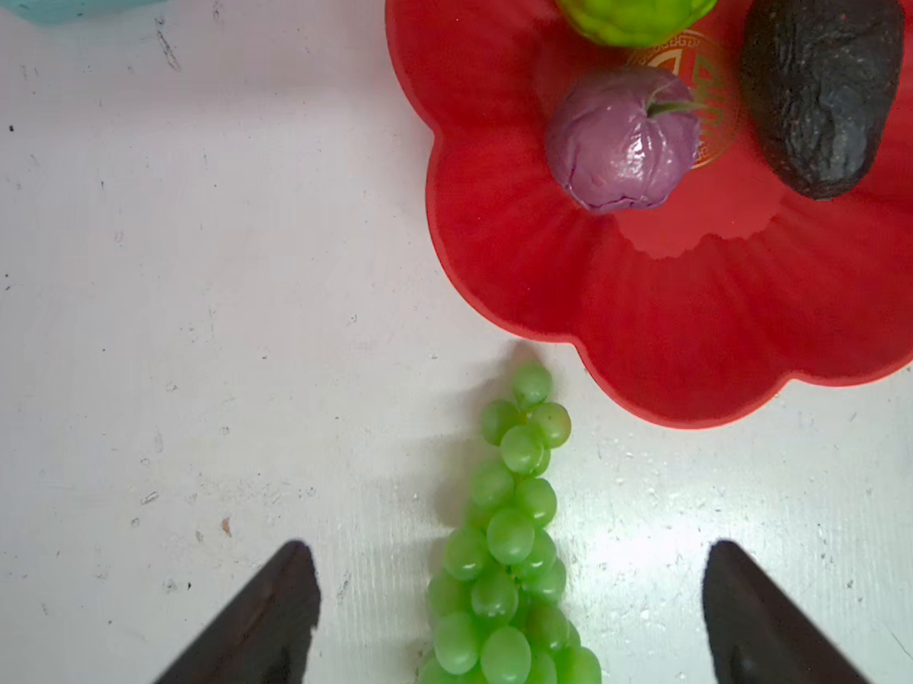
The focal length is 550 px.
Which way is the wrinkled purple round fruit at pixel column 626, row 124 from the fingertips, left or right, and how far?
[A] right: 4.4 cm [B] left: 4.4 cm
[A] right: 4.4 cm

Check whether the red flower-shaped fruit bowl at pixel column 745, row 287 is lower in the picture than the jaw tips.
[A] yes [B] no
[B] no

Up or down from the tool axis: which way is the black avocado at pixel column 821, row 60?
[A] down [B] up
[B] up

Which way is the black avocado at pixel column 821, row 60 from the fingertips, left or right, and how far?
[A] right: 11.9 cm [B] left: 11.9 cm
[A] right: 11.9 cm

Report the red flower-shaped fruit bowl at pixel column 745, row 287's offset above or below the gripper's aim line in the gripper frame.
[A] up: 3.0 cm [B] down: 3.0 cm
[B] down: 3.0 cm

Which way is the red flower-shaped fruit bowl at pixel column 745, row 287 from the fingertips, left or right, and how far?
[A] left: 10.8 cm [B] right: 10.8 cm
[B] right: 10.8 cm

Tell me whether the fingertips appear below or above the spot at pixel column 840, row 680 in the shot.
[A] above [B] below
[A] above

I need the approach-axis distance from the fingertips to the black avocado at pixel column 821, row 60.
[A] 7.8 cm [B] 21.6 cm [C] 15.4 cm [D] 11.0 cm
[C] 15.4 cm

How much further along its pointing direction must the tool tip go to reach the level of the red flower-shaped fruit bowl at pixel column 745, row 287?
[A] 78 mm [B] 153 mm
[B] 153 mm

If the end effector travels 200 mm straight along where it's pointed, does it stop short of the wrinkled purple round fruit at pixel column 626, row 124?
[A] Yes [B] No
[B] No

